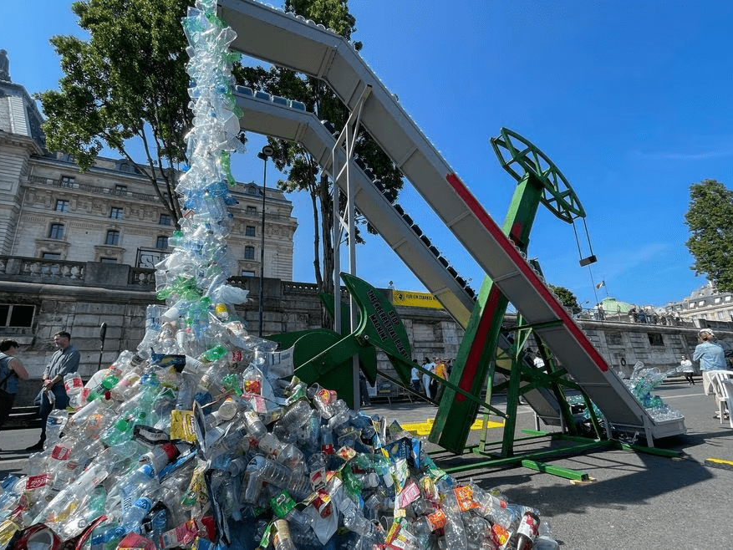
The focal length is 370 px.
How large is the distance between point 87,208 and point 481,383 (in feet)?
136

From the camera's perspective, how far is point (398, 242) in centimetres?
596

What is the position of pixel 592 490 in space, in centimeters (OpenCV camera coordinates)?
(226, 216, 382)

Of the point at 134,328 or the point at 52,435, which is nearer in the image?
the point at 52,435

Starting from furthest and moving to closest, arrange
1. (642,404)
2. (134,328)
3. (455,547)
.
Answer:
(134,328), (642,404), (455,547)

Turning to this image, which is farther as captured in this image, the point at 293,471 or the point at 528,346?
the point at 528,346

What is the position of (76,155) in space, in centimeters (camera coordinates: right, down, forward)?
(-1109, -458, 1382)

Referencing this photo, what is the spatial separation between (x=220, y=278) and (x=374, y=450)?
2.03 m

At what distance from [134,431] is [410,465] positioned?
2038 mm

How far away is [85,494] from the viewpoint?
2.18 metres

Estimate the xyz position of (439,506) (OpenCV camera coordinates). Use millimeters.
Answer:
(516, 1658, 2683)

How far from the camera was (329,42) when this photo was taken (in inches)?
176

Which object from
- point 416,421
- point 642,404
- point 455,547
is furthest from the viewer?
point 416,421

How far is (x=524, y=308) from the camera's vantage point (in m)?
5.02

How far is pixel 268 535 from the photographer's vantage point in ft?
7.08

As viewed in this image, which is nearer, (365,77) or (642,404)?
(365,77)

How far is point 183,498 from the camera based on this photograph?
210cm

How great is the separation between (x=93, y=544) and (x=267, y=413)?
1.14 metres

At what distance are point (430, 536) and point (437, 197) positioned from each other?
3572 millimetres

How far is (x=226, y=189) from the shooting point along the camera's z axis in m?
3.73

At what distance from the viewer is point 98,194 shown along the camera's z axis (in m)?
34.9

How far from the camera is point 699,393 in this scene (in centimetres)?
1440

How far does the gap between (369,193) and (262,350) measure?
126 inches
